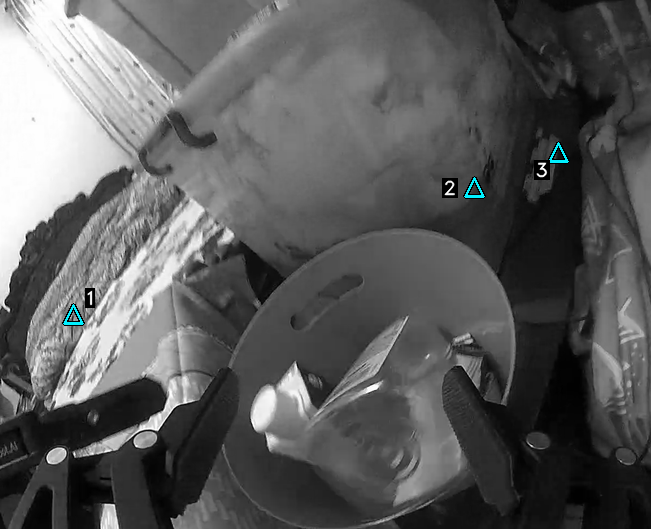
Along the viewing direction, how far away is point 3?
46.3cm
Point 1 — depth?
121.4cm
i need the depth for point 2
31.4cm
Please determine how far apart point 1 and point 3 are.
179.0cm
